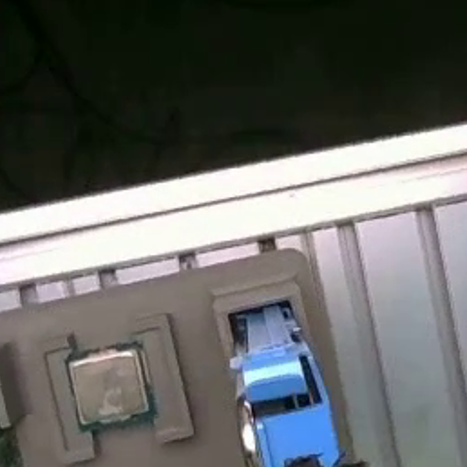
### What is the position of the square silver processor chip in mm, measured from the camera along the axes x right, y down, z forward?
(-71, 79, 329)

